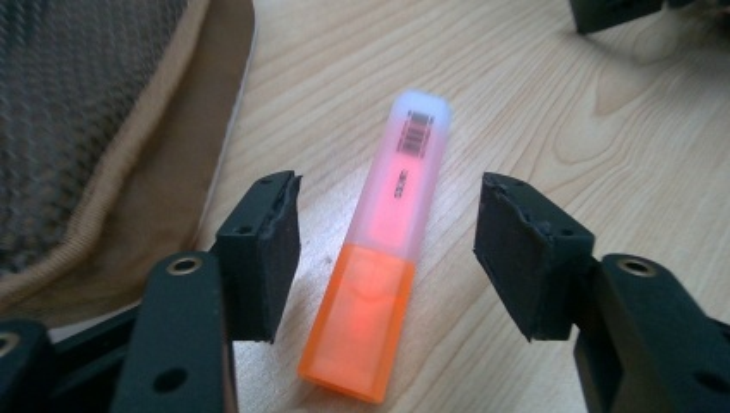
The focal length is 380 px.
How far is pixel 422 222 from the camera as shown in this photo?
0.127 meters

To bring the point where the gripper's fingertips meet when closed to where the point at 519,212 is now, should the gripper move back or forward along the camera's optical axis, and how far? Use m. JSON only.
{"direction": "back", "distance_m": 0.022}

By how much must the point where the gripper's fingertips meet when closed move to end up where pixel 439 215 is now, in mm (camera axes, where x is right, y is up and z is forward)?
(24, -8, 37)

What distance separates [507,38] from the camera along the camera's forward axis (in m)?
0.212

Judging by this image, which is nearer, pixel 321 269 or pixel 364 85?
pixel 321 269

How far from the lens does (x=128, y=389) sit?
47mm

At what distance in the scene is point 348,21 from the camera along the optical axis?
0.208 metres

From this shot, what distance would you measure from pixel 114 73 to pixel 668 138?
233mm

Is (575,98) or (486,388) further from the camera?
(575,98)

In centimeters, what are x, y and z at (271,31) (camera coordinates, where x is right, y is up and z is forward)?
(-5.0, 9.3, 19.7)

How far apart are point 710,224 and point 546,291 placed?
0.428 feet

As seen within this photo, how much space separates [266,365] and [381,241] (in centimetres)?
5.1

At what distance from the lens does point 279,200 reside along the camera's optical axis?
90 millimetres

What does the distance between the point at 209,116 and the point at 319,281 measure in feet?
0.244

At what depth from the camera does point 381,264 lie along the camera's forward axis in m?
0.115

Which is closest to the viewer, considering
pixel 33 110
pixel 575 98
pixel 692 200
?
pixel 33 110

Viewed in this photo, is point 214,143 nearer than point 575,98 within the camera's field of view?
Yes

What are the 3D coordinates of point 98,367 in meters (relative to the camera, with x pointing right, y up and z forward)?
(-0.045, -0.027, 0.063)

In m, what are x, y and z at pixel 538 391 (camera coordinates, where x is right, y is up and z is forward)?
(0.053, -0.057, 0.114)

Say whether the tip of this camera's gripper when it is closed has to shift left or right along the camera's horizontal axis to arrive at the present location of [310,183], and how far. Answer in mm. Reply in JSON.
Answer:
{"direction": "left", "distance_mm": 26}

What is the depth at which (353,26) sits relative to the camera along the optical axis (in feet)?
0.674

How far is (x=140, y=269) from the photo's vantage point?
104 mm

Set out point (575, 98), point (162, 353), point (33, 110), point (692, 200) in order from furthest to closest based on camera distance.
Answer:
point (575, 98)
point (692, 200)
point (33, 110)
point (162, 353)

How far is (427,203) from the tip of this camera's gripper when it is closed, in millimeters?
30

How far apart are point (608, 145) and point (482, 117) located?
0.060 m

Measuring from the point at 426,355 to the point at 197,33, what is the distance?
0.136 meters

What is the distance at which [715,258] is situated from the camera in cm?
14.5
